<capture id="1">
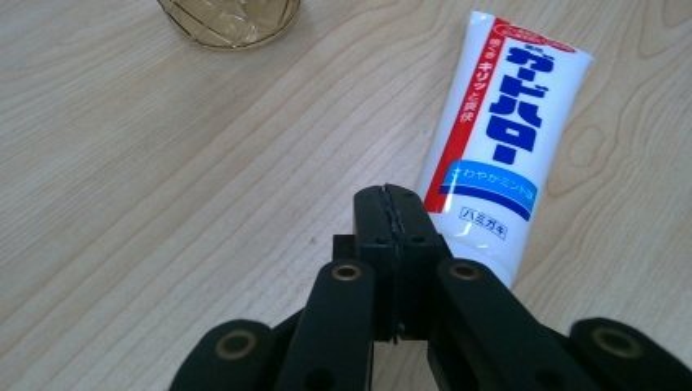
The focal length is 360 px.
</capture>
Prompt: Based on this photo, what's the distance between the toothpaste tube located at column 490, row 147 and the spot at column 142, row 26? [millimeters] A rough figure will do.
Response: The Euclidean distance from the toothpaste tube located at column 490, row 147 to the spot at column 142, row 26 measures 183 mm.

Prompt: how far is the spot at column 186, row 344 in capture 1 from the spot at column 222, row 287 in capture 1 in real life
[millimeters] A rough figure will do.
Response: The distance from the spot at column 222, row 287 in capture 1 to the spot at column 186, row 344 in capture 1 is 23 mm.

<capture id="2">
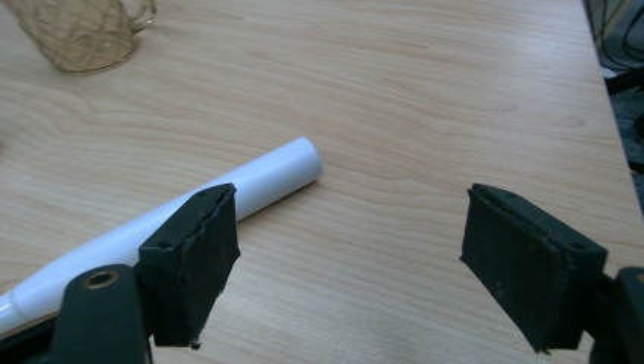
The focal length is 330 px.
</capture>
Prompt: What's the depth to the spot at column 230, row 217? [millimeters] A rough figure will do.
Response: Seen from the camera, the spot at column 230, row 217 lies at a depth of 89 mm.

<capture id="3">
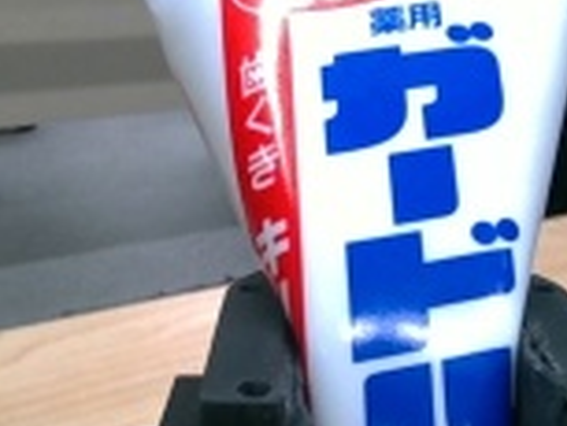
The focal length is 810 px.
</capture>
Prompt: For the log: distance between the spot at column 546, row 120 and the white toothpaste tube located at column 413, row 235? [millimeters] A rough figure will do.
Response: Measured in 3D, the distance from the spot at column 546, row 120 to the white toothpaste tube located at column 413, row 235 is 19 mm.

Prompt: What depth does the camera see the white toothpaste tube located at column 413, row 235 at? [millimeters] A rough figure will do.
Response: The distance from the camera to the white toothpaste tube located at column 413, row 235 is 84 mm.

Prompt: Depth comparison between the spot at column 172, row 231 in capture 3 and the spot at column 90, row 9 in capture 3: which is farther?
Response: Of the two, the spot at column 172, row 231 in capture 3 and the spot at column 90, row 9 in capture 3, the farther is the spot at column 172, row 231 in capture 3.

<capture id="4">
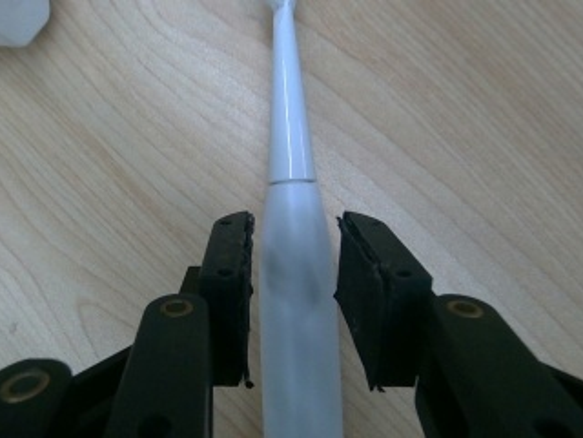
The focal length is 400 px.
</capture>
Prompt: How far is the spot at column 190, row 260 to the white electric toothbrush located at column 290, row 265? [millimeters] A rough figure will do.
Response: The real-world distance between the spot at column 190, row 260 and the white electric toothbrush located at column 290, row 265 is approximately 52 mm.

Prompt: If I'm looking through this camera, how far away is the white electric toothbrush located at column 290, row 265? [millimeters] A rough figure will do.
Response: The estimated depth of the white electric toothbrush located at column 290, row 265 from the camera is 100 mm.

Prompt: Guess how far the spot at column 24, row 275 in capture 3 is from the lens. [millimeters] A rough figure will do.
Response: Relative to the camera, the spot at column 24, row 275 in capture 3 sits at a depth of 1404 mm.

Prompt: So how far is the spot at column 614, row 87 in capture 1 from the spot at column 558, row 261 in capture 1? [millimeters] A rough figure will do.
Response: The estimated distance from the spot at column 558, row 261 in capture 1 to the spot at column 614, row 87 in capture 1 is 96 mm.

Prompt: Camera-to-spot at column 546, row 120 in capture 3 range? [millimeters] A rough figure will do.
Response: Measured from the camera, the spot at column 546, row 120 in capture 3 is 87 mm away.

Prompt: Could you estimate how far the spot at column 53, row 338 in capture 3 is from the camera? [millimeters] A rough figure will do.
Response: The spot at column 53, row 338 in capture 3 has a depth from the camera of 346 mm.

